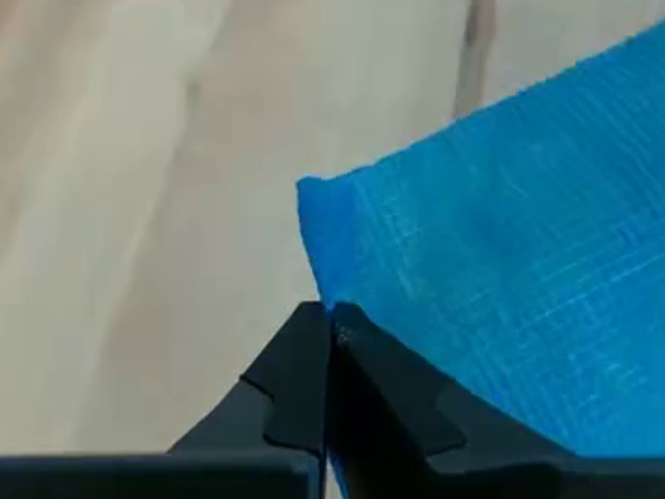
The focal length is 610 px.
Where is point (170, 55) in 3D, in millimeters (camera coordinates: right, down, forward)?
(-60, -73, 218)

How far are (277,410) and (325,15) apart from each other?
0.623 ft

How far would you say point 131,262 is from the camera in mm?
185

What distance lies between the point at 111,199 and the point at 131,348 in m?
0.052

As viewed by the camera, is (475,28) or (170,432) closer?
(170,432)

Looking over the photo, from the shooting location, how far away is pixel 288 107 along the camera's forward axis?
208 millimetres

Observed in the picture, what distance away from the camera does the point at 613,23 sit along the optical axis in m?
0.223

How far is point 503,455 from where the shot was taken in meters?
0.061

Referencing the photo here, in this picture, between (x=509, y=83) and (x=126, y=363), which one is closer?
(x=126, y=363)

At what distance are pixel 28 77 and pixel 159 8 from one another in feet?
0.186

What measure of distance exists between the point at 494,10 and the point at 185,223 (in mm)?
138

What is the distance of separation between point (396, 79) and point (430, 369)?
0.499ft

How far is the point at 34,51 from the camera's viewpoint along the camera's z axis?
21.9cm

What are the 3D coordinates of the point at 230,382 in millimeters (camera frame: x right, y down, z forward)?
(-29, 37, 170)

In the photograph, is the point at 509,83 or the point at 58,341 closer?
the point at 58,341

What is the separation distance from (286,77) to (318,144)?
0.102 ft

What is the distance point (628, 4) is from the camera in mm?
226

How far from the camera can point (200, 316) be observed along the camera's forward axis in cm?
17.8

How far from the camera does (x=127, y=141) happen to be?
0.666 feet

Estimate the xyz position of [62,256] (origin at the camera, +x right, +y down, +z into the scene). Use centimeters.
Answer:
(-8.6, 0.2, 18.5)

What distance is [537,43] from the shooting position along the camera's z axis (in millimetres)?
219
